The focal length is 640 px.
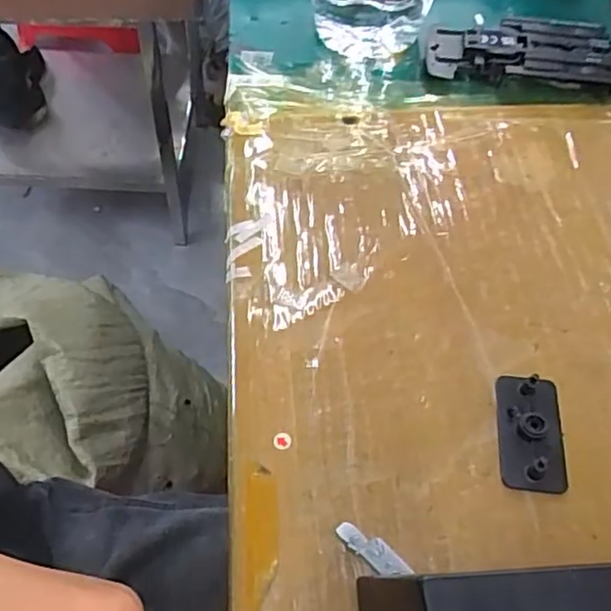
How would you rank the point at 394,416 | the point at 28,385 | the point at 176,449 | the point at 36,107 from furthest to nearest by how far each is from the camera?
1. the point at 36,107
2. the point at 176,449
3. the point at 28,385
4. the point at 394,416

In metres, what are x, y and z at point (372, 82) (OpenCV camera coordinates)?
(0.034, -0.115, 0.337)

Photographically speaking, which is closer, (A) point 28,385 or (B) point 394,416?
(B) point 394,416

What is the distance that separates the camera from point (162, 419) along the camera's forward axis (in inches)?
32.49

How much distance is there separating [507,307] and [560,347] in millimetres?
24

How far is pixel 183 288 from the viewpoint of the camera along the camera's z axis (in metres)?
1.23

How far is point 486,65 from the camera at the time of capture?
329 millimetres

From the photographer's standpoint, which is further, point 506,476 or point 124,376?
point 124,376

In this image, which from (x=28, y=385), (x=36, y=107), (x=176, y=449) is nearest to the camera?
(x=28, y=385)

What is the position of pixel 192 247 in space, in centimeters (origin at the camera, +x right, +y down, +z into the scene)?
(-23.1, -11.9, 129.9)

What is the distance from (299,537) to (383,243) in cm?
12.3

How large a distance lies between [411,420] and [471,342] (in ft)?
0.13

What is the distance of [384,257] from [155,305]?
3.333ft

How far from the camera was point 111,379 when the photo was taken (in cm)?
75.1

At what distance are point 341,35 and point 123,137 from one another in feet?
3.22

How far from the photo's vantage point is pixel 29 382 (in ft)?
2.33

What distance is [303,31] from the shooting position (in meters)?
0.36

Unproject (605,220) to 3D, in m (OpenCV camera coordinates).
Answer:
(0.126, -0.036, 0.280)

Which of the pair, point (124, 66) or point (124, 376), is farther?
point (124, 66)

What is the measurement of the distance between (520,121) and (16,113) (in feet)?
3.87

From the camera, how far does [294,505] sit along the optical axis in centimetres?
20.3

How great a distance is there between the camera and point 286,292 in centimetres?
25.2

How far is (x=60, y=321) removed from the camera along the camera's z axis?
741 millimetres
